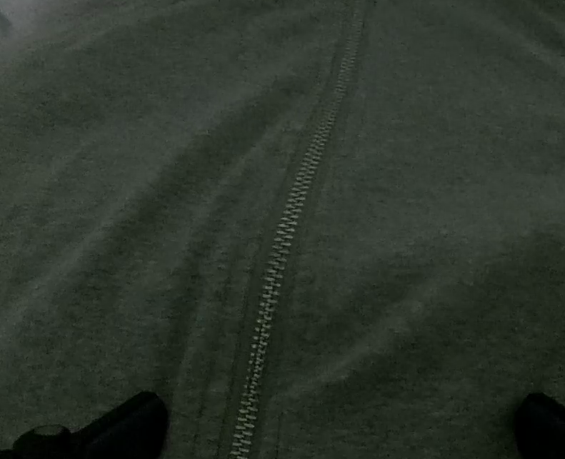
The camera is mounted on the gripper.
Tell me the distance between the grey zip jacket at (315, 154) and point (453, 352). About 8.5cm.
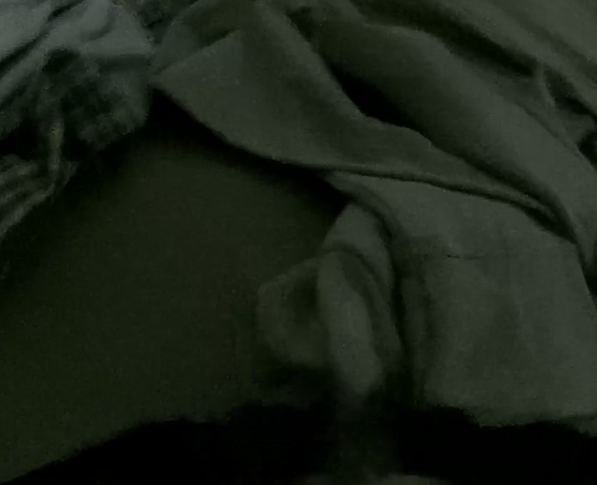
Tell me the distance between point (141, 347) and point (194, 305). About 2.5cm.
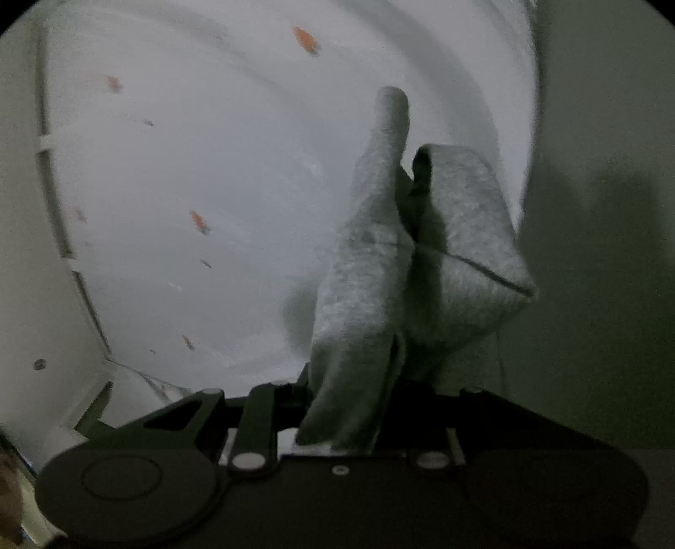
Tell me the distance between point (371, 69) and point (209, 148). About 35.4cm.
